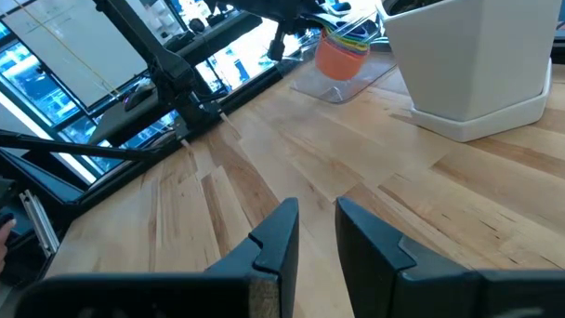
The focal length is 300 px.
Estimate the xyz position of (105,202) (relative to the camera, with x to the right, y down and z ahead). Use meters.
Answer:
(-0.394, 0.096, 0.680)

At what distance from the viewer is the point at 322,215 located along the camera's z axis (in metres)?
0.311

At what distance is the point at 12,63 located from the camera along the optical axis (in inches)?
113.01

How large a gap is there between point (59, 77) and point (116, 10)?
2.958 m

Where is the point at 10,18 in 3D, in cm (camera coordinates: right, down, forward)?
(-232.1, -120.3, 262.6)

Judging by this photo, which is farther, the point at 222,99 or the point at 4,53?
the point at 4,53

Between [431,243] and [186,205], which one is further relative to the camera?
[186,205]

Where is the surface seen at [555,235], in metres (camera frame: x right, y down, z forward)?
(0.178, 0.050, 0.189)

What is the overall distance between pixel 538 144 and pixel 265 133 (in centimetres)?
38.7

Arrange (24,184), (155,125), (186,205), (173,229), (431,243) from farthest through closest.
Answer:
(155,125)
(24,184)
(186,205)
(173,229)
(431,243)

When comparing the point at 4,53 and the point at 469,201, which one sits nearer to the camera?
the point at 469,201

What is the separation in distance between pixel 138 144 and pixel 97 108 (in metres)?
2.770

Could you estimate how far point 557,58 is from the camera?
0.310m

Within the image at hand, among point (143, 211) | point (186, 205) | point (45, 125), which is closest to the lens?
point (186, 205)

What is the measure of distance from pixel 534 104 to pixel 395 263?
0.287 metres

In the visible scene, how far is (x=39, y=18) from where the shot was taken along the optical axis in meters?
2.672

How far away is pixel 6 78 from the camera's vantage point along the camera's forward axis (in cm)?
290.7

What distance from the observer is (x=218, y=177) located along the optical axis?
0.496m

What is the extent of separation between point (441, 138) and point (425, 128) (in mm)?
29

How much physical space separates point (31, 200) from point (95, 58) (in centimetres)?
280.4

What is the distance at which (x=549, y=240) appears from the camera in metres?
0.189

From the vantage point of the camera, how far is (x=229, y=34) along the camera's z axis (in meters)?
1.094

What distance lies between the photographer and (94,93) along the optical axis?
119.17 inches
